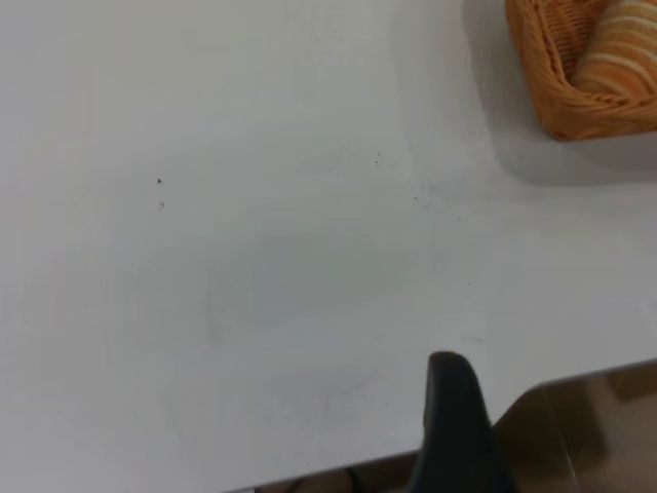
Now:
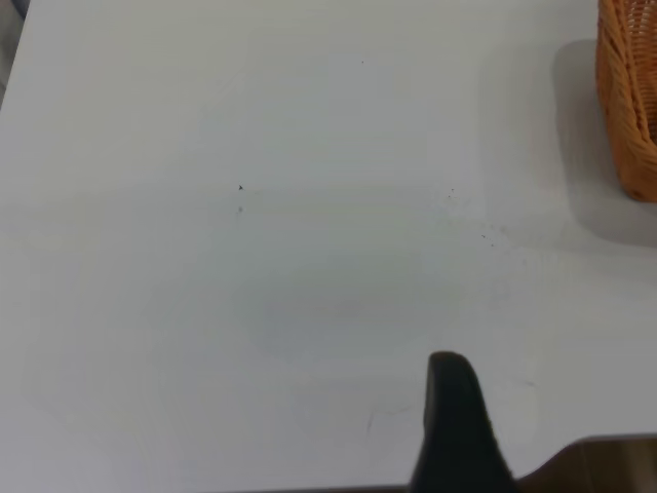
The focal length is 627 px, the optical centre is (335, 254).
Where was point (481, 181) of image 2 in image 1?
[406, 140]
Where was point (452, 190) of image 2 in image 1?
[377, 154]
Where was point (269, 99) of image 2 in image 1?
[174, 79]
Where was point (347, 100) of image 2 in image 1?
[257, 71]
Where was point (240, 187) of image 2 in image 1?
[157, 179]
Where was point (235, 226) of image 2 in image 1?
[158, 222]
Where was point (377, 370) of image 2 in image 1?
[326, 350]
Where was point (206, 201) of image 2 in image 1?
[123, 200]
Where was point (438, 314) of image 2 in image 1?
[380, 284]
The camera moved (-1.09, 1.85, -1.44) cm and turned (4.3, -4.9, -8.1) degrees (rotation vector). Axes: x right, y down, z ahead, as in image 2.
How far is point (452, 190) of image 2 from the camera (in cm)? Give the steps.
Same point in image 1: (377, 154)
Lens distortion: small
Corrected for the turn = (377, 154) rotated by (-4.3, 4.9, 8.1) degrees = (441, 212)
Shift in y = 212 - 190 = 22 px
Pixels from centre = 212 - 254 = -42 px
Depth = (focal length · move down - pixels from centre · move ahead) / shift = (627 · 1.85 - (-42) · (-1.44)) / 22 = (1159.95 - 60.48) / 22 = 1099.47 / 22 = 50.0 cm
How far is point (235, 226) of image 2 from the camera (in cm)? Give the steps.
Same point in image 1: (158, 222)
Lens distortion: small
Corrected for the turn = (158, 222) rotated by (-4.3, 4.9, 8.1) degrees = (218, 249)
Shift in y = 249 - 226 = 23 px
Pixels from centre = 249 - 254 = -5 px
Depth = (focal length · move down - pixels from centre · move ahead) / shift = (627 · 1.85 - (-5) · (-1.44)) / 23 = (1159.95 - 7.2) / 23 = 1152.75 / 23 = 50.1 cm
